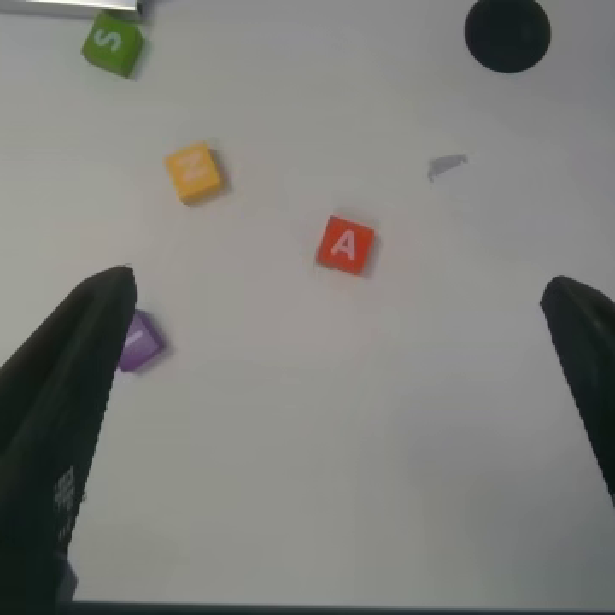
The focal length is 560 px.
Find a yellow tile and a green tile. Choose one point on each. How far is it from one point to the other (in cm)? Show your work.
Yellow tile: pixel (190, 164), depth ≈ 35.3 cm
Green tile: pixel (115, 41), depth ≈ 35.8 cm
Difference across the image ≈ 9.6 cm
Depth difference = 35.8 - 35.3 = 0.5 cm
Total distance = sqrt(difference across the image^2 + depth difference^2) = sqrt(9.6^2 + 0.5^2) = 9.6 cm
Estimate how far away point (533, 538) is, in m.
0.351
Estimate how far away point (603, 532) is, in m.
0.351
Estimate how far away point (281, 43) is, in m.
0.375
